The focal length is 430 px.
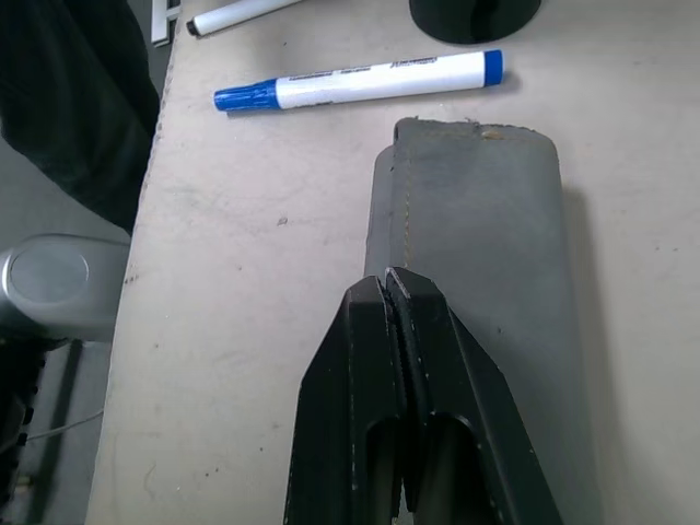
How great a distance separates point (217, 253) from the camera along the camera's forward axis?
0.176 metres

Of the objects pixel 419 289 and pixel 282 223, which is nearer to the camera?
pixel 419 289

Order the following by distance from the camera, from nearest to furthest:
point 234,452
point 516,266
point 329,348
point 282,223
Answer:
point 329,348 → point 516,266 → point 234,452 → point 282,223

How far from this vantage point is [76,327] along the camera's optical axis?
366 mm

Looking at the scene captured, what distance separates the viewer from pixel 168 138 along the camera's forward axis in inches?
8.35

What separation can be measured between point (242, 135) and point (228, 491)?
0.148m

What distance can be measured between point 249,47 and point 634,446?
0.238m

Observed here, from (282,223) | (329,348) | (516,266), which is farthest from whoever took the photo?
(282,223)

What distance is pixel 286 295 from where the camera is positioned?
16.1 cm

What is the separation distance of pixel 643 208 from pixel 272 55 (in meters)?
0.182

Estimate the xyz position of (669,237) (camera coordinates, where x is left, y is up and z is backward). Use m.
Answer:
(-0.107, 0.007, -0.141)

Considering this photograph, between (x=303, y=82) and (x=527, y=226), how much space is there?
0.123m

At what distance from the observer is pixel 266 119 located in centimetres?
20.3

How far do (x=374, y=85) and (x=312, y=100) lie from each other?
0.029m

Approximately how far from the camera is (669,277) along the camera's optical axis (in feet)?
0.444

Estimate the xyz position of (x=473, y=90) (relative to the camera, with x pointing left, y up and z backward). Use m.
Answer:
(-0.055, 0.073, -0.186)

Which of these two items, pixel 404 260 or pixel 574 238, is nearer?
pixel 404 260

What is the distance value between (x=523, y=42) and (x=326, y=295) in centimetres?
14.5

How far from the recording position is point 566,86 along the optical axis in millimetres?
177

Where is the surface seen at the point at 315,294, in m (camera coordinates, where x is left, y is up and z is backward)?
(0.011, -0.013, -0.159)

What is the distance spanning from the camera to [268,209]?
0.592ft

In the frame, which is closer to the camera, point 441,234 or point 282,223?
point 441,234

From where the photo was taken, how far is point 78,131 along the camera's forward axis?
2.229 ft
